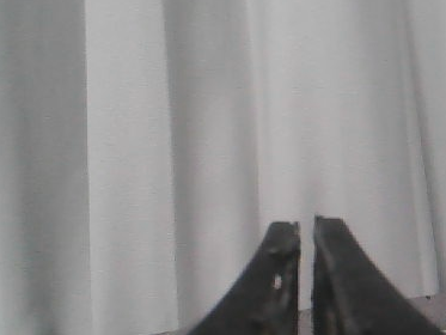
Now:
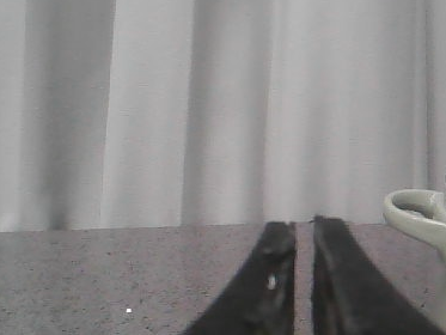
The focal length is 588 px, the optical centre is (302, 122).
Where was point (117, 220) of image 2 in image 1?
[111, 332]
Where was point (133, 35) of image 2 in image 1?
[108, 136]
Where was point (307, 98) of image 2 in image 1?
[299, 179]
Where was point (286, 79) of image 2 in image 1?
[274, 161]
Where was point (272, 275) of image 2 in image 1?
on the gripper
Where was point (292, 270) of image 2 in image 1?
on the gripper
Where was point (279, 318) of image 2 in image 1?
on the gripper
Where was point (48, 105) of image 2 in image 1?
[25, 221]
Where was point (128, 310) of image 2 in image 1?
out of view
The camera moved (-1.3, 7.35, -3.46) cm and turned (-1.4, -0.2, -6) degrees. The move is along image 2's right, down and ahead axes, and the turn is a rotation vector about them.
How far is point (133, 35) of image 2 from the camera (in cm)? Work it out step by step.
In image 1: (108, 136)
Lens distortion: small
Corrected for the turn = (108, 136) rotated by (1.4, 0.2, 6) degrees = (111, 101)
Parallax in y = 101 - 35 = 66 px
Pixels from centre = 101 - 122 = -21 px
Depth = (focal length · move down - pixels from centre · move ahead) / parallax = (588 · 7.35 - (-21) · (-3.46)) / 66 = (4321.8 - 72.66) / 66 = 4249.14 / 66 = 64.4 cm
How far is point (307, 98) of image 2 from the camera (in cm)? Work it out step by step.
In image 1: (299, 179)
Lens distortion: small
Corrected for the turn = (299, 179) rotated by (1.4, 0.2, 6) degrees = (296, 164)
Parallax in y = 164 - 98 = 66 px
Pixels from centre = 164 - 122 = 42 px
Depth = (focal length · move down - pixels from centre · move ahead) / parallax = (588 · 7.35 - 42 · (-3.46)) / 66 = (4321.8 - (-145.32)) / 66 = 4467.12 / 66 = 67.7 cm
